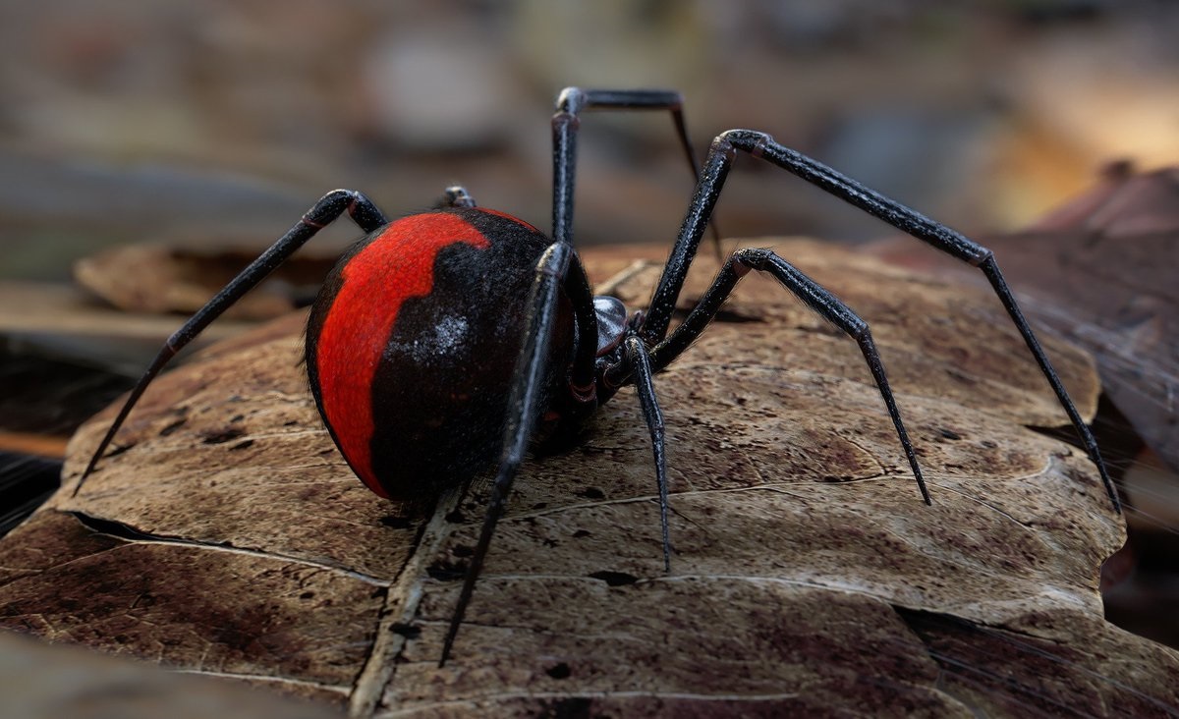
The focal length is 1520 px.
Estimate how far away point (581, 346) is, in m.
0.055
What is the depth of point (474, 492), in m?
0.052
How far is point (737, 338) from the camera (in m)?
0.061
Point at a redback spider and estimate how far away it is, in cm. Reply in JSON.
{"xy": [534, 328], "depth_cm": 4.8}
